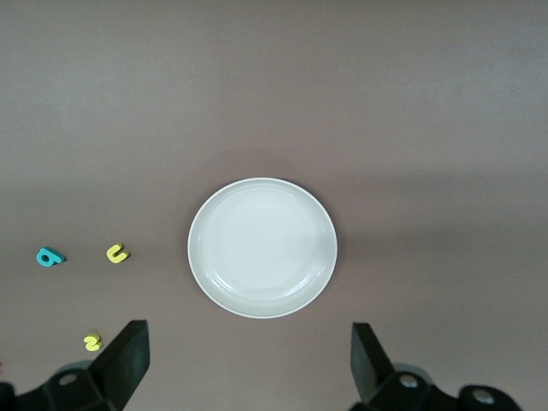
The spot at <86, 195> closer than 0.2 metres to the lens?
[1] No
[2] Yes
1
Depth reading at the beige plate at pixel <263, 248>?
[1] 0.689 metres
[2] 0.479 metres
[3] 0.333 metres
2
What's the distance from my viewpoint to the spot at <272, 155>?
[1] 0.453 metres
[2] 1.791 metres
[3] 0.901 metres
1
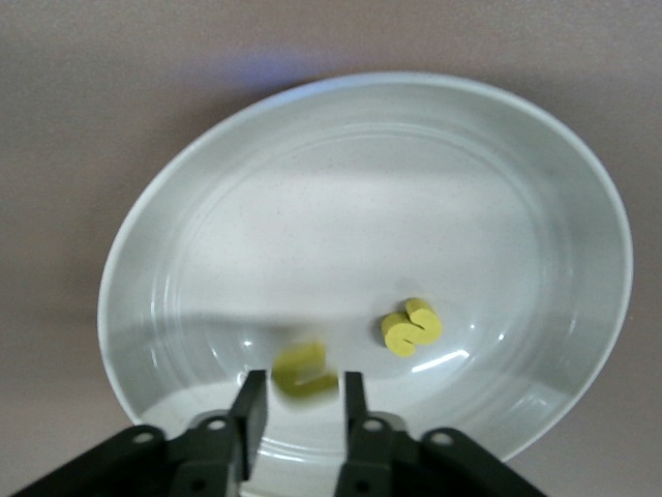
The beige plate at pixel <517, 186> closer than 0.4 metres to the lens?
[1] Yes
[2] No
1
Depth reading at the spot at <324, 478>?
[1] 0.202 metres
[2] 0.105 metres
1
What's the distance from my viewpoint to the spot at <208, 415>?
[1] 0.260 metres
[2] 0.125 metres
2
